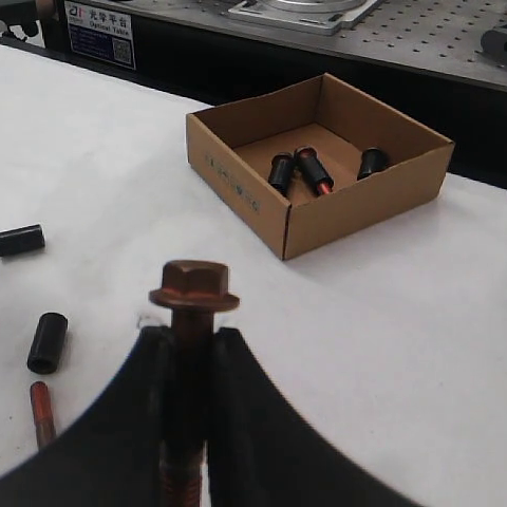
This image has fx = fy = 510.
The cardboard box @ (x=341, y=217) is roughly 6.6 inches across.
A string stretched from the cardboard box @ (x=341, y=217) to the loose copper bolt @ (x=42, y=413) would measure 9.1 inches.
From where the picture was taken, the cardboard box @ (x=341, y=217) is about 14.3 inches away.
